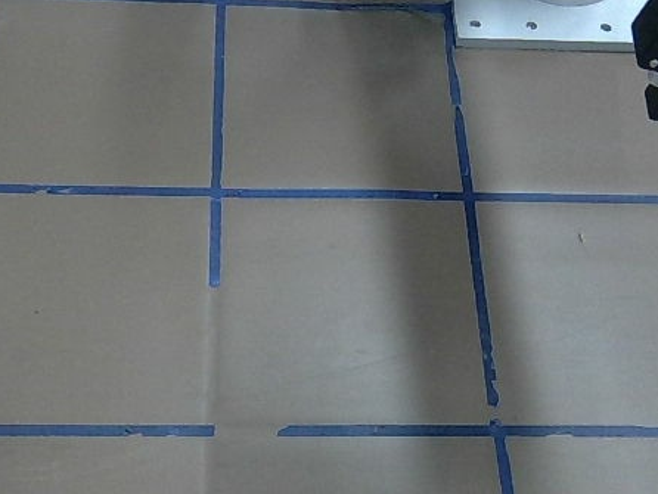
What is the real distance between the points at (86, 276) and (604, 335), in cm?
46.4
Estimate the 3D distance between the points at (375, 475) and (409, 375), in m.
0.095
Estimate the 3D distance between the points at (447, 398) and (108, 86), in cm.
46.1
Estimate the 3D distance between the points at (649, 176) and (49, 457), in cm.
62.2
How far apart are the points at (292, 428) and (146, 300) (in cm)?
17.4
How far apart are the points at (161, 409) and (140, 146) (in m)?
0.274
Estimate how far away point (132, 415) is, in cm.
85.7
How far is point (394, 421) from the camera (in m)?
0.865
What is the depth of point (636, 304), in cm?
93.4
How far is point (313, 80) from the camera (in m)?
1.044
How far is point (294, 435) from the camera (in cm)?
85.7
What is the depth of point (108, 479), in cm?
83.0
